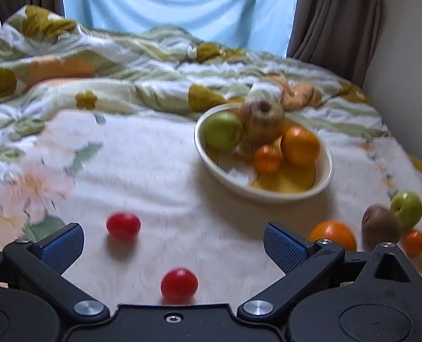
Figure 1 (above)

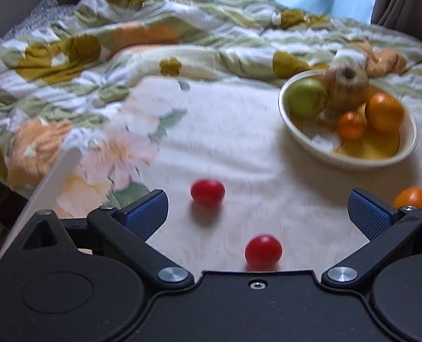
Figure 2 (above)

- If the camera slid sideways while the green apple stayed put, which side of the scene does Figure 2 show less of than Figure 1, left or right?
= right
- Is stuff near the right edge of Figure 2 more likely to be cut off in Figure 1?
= no
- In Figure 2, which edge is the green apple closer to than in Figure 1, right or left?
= right
